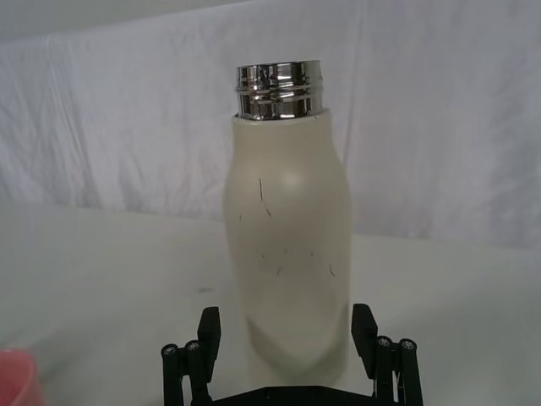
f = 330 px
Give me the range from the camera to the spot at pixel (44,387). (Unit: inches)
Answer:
10.9 in.
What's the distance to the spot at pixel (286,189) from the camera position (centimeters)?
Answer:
14.3 cm.
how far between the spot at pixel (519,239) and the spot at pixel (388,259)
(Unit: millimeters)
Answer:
203 mm.
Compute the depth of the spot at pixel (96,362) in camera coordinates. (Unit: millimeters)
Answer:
297 mm.
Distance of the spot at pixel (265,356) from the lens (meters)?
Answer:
0.185 m.
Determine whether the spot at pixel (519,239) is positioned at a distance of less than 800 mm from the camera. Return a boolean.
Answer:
True
